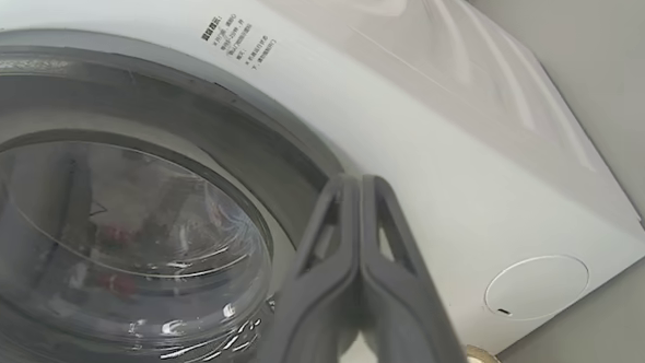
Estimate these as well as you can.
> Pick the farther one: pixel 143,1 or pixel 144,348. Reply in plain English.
In terms of distance to the camera, between pixel 143,1 and pixel 144,348 the larger belongs to pixel 144,348.
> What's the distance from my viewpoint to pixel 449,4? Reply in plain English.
From the viewpoint of this photo, pixel 449,4 is 0.646 meters away.
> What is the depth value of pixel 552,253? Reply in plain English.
The estimated depth of pixel 552,253 from the camera is 0.506 meters.
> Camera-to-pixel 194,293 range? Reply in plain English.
The distance from the camera to pixel 194,293 is 0.618 meters.
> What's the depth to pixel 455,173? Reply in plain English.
Looking through the camera, pixel 455,173 is about 0.441 meters away.
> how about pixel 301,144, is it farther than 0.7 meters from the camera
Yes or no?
no
